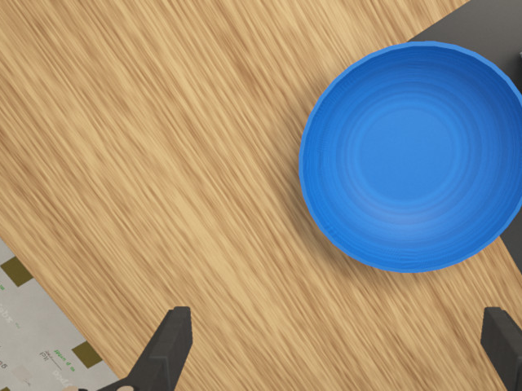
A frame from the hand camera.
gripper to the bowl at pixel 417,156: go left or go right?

right

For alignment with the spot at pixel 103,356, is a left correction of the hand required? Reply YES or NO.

YES

